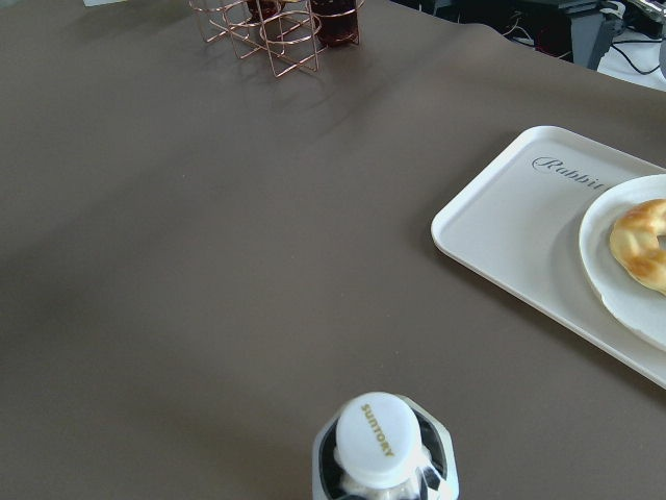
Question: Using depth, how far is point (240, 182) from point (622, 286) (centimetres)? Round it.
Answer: About 41 centimetres

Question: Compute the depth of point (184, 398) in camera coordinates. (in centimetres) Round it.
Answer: About 41 centimetres

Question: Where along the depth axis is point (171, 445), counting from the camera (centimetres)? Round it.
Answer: About 39 centimetres

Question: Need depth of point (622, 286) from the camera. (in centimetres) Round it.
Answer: About 42 centimetres

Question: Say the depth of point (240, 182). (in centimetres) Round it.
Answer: About 57 centimetres

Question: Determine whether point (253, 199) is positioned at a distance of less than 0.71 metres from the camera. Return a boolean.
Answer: True

